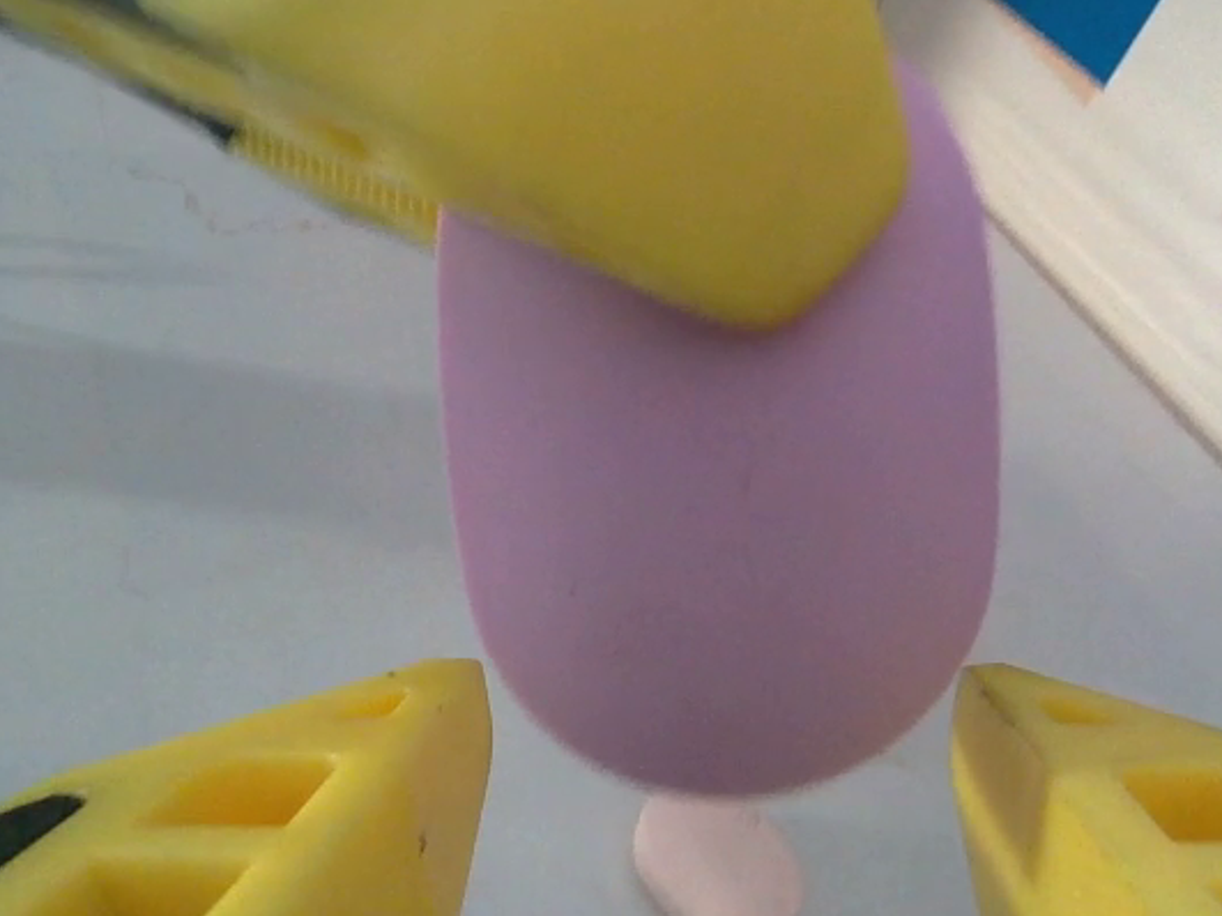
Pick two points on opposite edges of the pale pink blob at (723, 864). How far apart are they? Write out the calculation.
True size ~ 6.0 cm
Edges: (634, 864), (797, 864)
Size in the image = 797 - 634 = 163 px
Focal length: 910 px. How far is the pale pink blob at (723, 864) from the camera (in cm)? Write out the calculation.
Distance = focal length * true size / size in the image = 910 * 6.0 / 163 = 33.5 cm
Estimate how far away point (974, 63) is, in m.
0.743
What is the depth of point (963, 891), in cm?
33.5
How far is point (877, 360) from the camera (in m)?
0.065
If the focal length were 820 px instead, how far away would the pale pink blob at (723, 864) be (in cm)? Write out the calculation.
Distance = focal length * true size / size in the image = 820 * 6.0 / 163 = 30.2 cm
